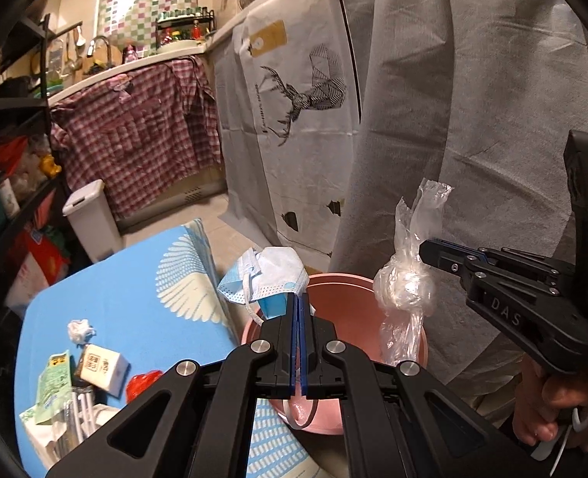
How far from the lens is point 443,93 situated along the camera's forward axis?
0.207m

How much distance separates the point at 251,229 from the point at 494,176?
2.852 feet

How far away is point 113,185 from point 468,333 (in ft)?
4.247

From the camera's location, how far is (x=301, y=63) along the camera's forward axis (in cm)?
33.8

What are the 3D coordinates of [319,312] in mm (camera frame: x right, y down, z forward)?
(45, 129, 402)

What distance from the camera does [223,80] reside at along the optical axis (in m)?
0.732

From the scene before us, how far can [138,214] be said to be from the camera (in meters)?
1.044

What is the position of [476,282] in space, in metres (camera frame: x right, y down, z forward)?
(0.093, 0.022, 0.093)

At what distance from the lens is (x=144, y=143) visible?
86.2 centimetres

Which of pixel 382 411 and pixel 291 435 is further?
pixel 291 435

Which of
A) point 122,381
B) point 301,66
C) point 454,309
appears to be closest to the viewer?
point 122,381

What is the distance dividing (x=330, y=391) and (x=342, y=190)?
1.369ft

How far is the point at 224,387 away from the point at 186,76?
114.9 centimetres

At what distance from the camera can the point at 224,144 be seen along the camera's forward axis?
0.954 metres

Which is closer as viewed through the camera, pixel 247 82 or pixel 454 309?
pixel 454 309

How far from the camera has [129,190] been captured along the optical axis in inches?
35.62

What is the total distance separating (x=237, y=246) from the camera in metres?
0.903

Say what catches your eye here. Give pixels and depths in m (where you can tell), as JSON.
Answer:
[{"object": "grey cloth", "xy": [472, 124], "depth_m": 0.192}, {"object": "blue table", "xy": [125, 305], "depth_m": 0.288}, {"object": "pink bin", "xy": [333, 288], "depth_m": 0.378}, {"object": "white pedal bin", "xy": [92, 220]}, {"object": "crumpled tissue", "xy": [80, 330]}, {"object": "green packet", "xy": [53, 386]}]
